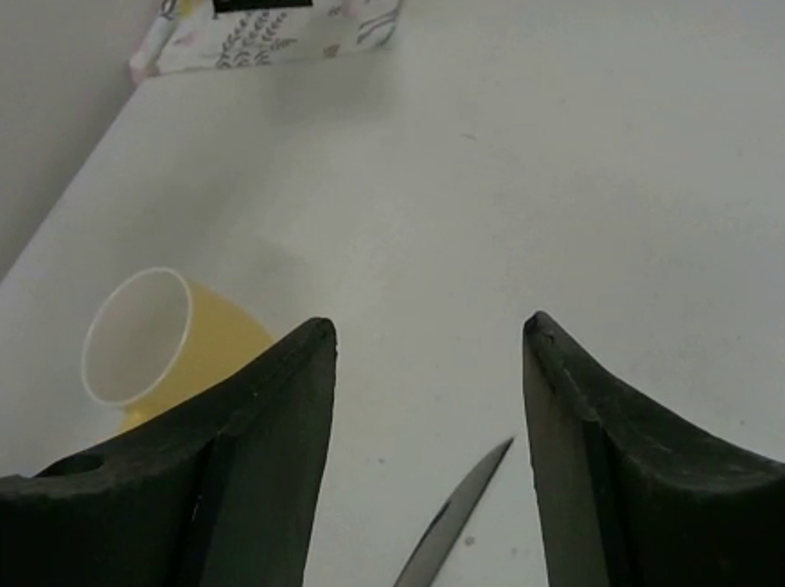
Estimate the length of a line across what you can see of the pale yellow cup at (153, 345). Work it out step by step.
Real span: about 8.6 cm
Endpoints: (89, 392), (221, 296)
Apparent span = sqrt((221 - 89)^2 + (392 - 296)^2) = 163 px
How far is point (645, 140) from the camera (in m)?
0.412
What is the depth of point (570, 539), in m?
0.093
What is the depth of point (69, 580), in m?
0.053
